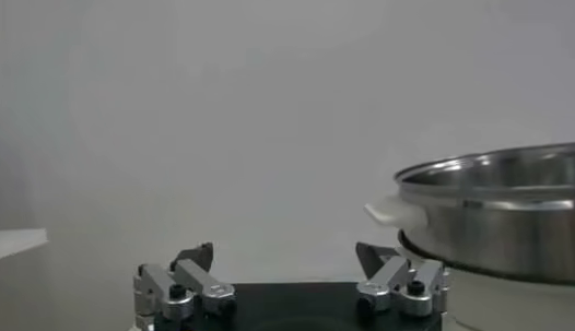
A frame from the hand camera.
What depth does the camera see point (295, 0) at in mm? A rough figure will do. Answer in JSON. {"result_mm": 669}
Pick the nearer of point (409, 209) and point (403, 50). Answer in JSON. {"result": "point (409, 209)"}
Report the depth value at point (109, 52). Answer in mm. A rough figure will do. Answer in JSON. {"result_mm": 707}
